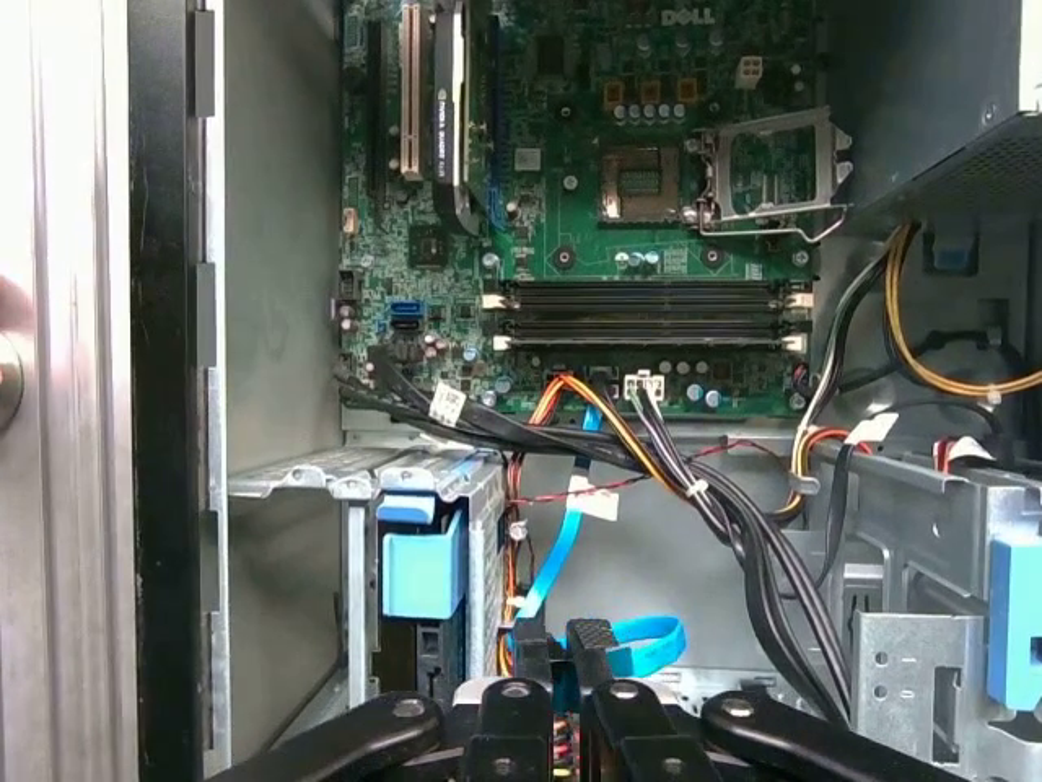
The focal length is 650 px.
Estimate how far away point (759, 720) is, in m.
0.105
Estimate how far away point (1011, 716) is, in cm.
18.3
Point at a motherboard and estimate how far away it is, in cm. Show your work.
Pixel: (591, 186)
Opposite edges: (344, 208), (840, 208)
Size in the image = 840 − 344 = 496 px
Real size ≈ 24.5 cm
Depth = focal length × real size ÷ size in the image = 650 × 24.5 ÷ 496 = 32.1 cm
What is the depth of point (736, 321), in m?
0.320
